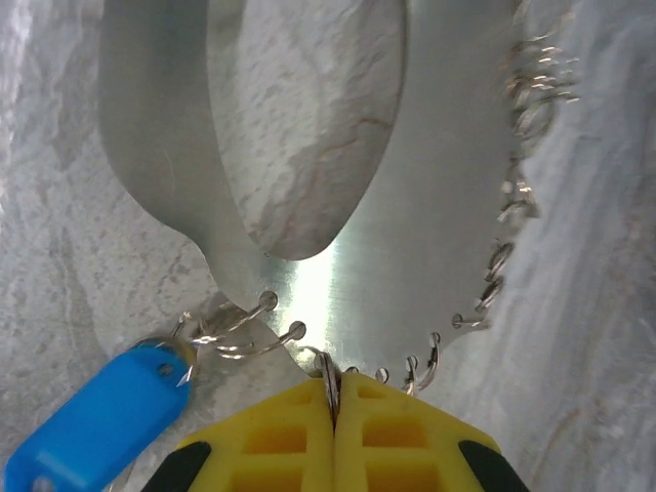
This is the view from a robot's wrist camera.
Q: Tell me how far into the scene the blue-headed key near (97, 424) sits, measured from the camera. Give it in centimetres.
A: 8.8 cm from the camera.
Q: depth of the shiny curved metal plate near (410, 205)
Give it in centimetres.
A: Maybe 12.7 cm.
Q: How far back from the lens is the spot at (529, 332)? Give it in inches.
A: Close to 5.9 in.
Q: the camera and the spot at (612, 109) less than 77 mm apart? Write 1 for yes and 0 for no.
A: 0
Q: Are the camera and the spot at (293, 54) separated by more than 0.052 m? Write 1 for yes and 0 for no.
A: 1
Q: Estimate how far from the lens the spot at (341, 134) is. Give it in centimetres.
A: It's about 11.9 cm away.
